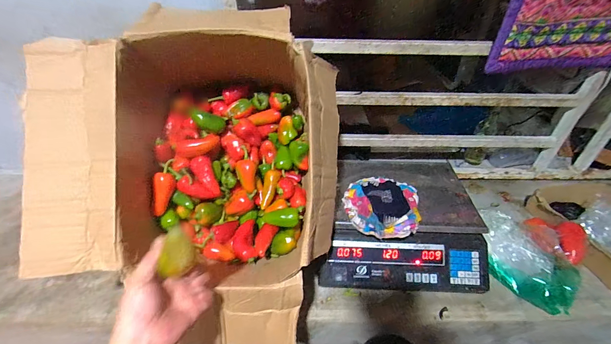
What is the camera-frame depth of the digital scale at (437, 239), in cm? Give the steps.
Edge pixels: (318, 273), (488, 273)
Real size parallel to the image plane: about 39.4 cm
Size in the image = 488 - 318 = 170 px
Focal length: about 290 px
Distance = focal length * real size / size in the image = 290 * 39.4 / 170 = 67.2 cm
